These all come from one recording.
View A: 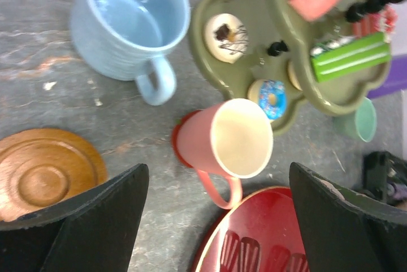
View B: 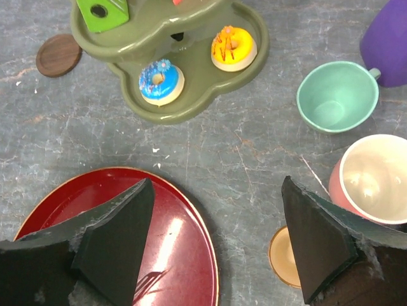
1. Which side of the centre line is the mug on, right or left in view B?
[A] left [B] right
B
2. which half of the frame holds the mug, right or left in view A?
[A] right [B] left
B
